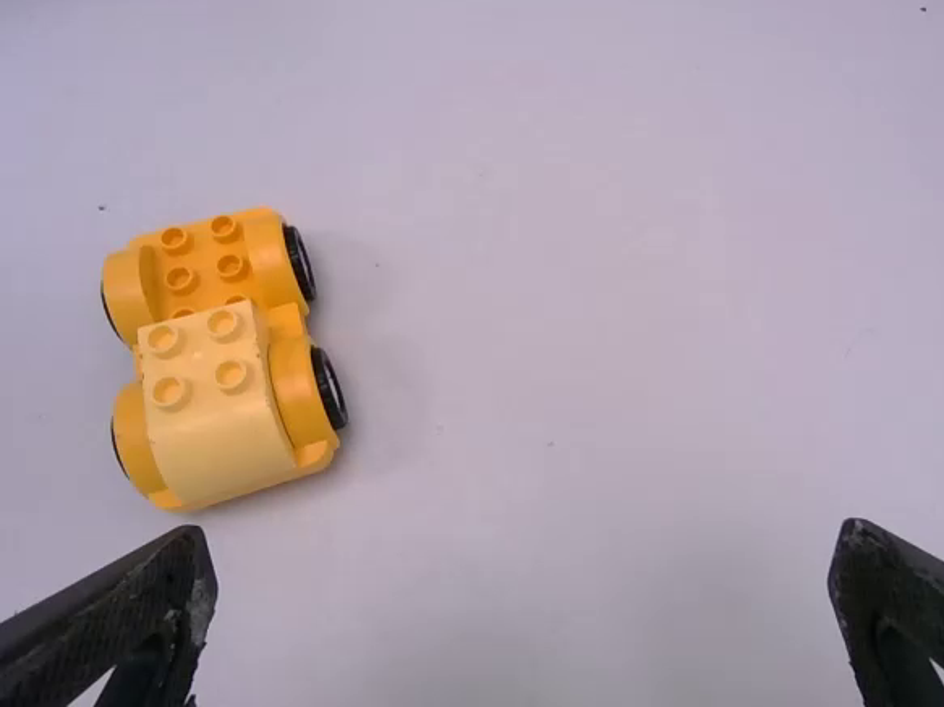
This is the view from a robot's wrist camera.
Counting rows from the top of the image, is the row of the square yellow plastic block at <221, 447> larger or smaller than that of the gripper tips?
Smaller.

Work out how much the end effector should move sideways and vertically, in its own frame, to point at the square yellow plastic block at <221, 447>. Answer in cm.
Left: 8.1 cm, down: 3.0 cm.

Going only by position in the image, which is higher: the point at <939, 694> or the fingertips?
The fingertips.

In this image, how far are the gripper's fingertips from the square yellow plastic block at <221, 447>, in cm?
10.9 cm.

